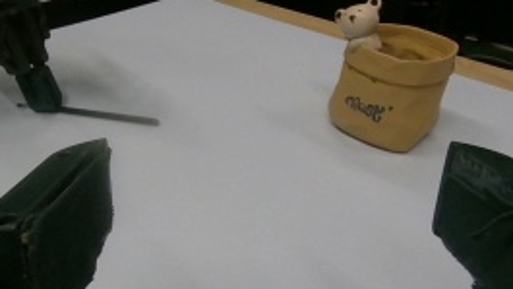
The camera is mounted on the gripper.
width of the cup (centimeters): 7.6
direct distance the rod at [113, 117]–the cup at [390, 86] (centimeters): 23.5
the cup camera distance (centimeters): 29.9
